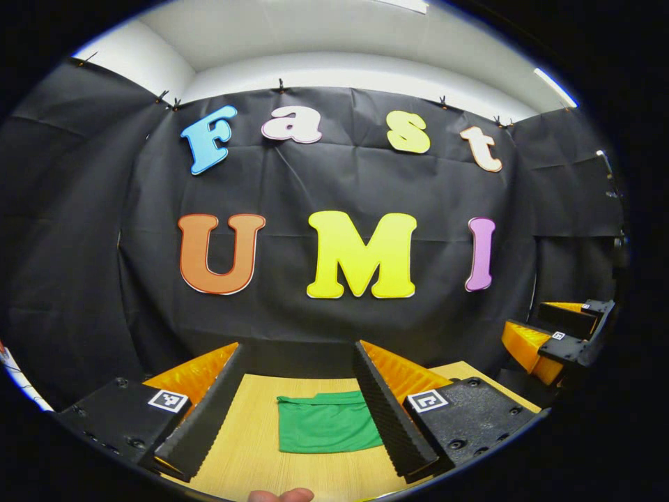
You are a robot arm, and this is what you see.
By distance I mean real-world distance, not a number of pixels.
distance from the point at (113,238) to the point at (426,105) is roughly 142.9 centimeters
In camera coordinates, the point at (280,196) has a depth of 67.8 centimeters.
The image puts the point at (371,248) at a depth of 65.9 centimeters.
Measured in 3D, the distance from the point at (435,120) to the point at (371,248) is 74.4 centimeters.
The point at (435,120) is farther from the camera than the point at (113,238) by 27.8 centimeters.
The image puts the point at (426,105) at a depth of 76.4 centimeters.
